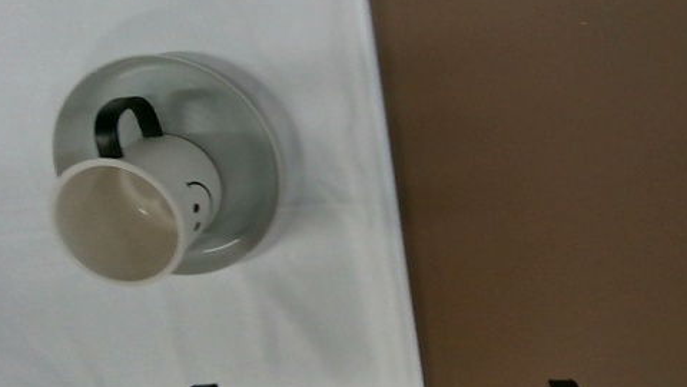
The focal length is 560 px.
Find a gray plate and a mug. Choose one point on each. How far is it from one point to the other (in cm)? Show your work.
Gray plate: pixel (252, 142), depth ≈ 44.2 cm
Mug: pixel (130, 212), depth ≈ 46.7 cm
Offset in the image plane ≈ 12.5 cm
Depth offset = 46.7 − 44.2 = 2.5 cm
Distance = √(offset in the image plane² + depth offset²) = √(12.5² + 2.5²) = 12.7 cm
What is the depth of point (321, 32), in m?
0.418
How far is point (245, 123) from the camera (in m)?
0.438
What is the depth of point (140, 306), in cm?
51.1
